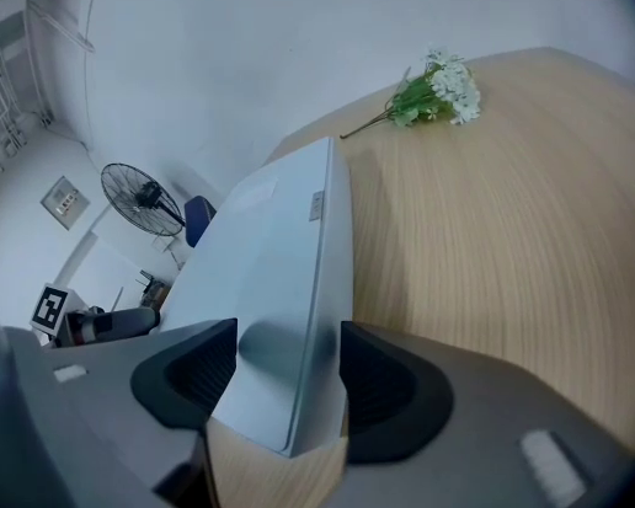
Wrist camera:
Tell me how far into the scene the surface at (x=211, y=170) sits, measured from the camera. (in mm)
950 mm.
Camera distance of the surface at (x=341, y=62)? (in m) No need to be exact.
0.38 m.
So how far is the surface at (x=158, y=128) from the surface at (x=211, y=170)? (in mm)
445 mm.
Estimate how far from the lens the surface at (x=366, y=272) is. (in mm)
170 mm.
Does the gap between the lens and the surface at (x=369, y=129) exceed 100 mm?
Yes.
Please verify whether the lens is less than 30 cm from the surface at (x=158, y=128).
No.
